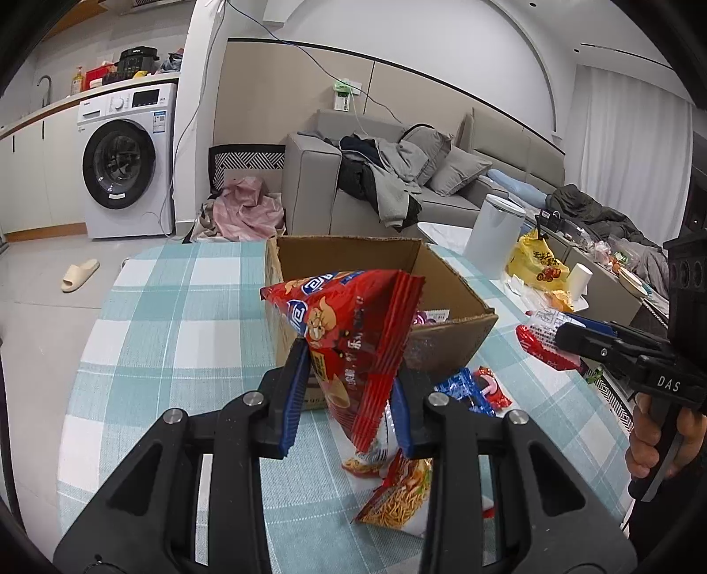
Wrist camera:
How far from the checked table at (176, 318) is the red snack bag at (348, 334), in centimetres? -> Around 30.4 centimetres
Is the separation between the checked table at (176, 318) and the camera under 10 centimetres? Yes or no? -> No
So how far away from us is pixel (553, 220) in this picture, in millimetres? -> Around 1055 millimetres
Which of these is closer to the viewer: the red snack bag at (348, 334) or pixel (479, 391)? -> The red snack bag at (348, 334)
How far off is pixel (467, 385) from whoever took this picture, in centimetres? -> Around 23.4 centimetres
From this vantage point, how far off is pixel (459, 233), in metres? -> Around 1.035 metres
